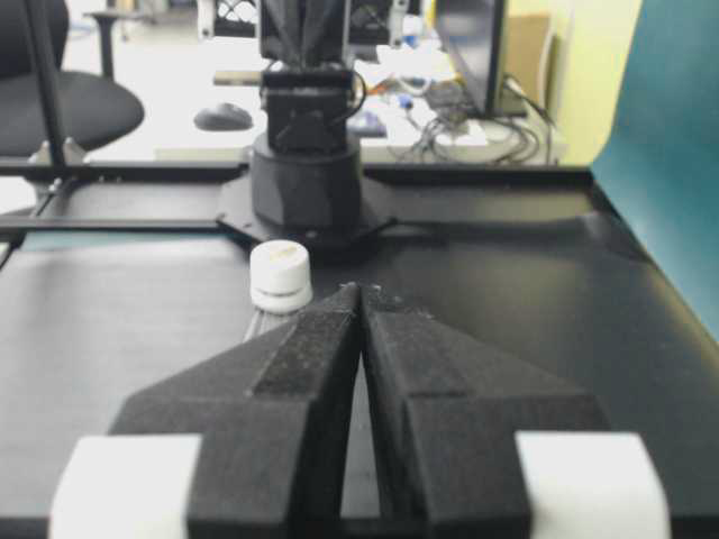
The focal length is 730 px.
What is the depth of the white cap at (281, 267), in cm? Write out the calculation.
Actual size: about 4.0 cm
Opposite edges: (281, 240), (281, 313)
Size in the image = 313 - 240 = 73 px
Distance = focal length * actual size / size in the image = 730 * 4.0 / 73 = 40.0 cm
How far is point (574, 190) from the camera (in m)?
0.981
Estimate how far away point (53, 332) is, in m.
0.676
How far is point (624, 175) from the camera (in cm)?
87.7
